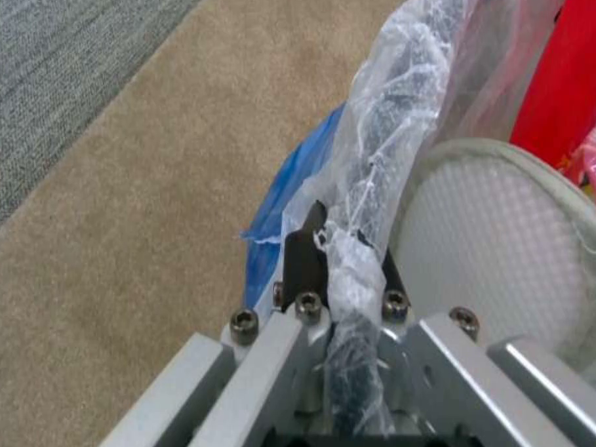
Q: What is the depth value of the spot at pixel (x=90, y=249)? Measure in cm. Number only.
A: 37.4
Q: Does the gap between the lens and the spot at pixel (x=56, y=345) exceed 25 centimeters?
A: Yes
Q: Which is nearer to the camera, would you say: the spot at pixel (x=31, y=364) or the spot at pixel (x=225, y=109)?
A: spot at pixel (x=31, y=364)
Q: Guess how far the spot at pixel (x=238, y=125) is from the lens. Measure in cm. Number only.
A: 50.9
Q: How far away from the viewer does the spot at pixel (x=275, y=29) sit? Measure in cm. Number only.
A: 62.7
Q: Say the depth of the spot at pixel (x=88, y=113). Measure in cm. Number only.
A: 44.1
